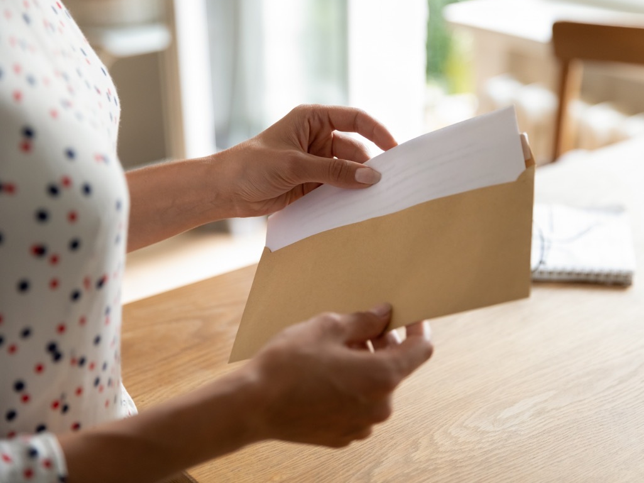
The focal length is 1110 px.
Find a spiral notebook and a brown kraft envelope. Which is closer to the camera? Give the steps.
Spiral notebook: pixel (582, 245), depth ≈ 106.7 cm
Brown kraft envelope: pixel (399, 264), depth ≈ 79.0 cm
Compare the depths: 79.0 < 106.7
Answer: brown kraft envelope
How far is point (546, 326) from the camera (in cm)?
96.4
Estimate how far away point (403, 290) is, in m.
0.778
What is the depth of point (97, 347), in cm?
72.6
